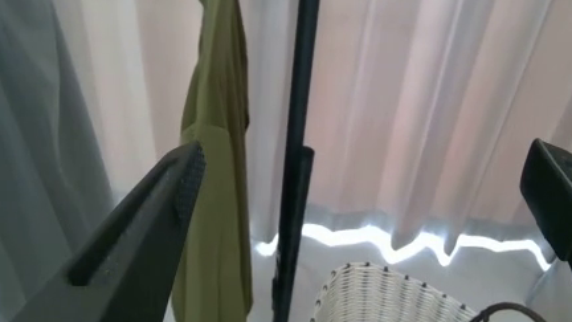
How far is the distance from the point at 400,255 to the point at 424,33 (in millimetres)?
764

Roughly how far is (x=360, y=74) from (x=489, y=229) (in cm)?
80.9

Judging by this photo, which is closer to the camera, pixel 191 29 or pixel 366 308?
pixel 366 308

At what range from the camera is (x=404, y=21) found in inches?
41.77

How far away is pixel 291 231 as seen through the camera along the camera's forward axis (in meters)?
0.58

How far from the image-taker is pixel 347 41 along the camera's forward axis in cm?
110.5

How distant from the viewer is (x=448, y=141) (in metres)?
1.26

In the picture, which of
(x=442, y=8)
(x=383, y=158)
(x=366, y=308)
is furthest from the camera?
(x=383, y=158)

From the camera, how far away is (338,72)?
3.839 ft

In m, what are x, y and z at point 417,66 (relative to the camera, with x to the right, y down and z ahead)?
(0.363, -0.258, 1.135)

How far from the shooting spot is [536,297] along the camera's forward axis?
4.481 ft

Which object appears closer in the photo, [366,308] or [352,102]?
[366,308]

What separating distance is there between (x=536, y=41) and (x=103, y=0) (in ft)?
3.58

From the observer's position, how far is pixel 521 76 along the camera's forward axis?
110.2cm

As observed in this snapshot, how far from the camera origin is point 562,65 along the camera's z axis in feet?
3.53

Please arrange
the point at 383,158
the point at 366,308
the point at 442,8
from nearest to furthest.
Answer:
1. the point at 366,308
2. the point at 442,8
3. the point at 383,158

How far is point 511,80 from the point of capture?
111.7 cm

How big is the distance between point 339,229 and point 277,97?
1.958ft

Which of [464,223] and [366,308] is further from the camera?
[464,223]

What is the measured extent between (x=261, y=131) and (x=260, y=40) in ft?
0.89

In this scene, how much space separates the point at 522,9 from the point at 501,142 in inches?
16.18

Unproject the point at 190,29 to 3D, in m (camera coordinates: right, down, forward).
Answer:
(-0.236, -0.330, 1.106)

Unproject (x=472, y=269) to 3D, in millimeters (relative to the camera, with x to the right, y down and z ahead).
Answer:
(664, 386, 1446)
